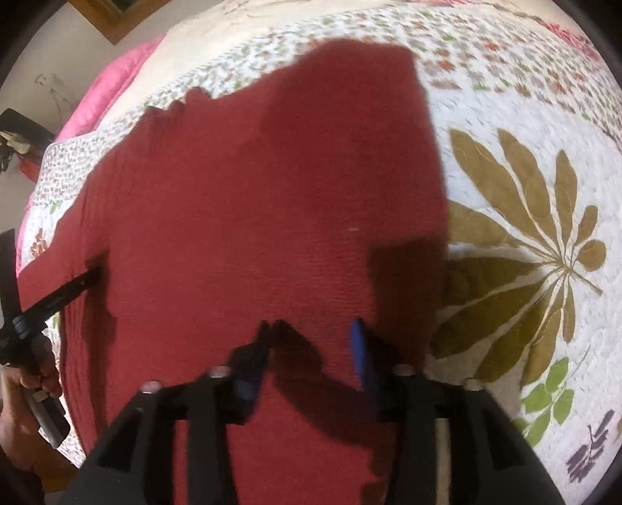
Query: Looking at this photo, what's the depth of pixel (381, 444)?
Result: 0.097 m.
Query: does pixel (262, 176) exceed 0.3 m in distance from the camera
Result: No
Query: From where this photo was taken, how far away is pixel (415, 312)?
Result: Pixel (415, 312) sits about 0.103 m away.
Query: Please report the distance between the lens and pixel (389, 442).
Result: 0.097 m from the camera.
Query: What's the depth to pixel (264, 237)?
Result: Maybe 0.133 m.
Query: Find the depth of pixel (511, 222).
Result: Looks like 0.083 m.
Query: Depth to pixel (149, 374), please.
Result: 0.148 m from the camera.
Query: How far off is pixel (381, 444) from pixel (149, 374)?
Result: Just about 0.178 m.
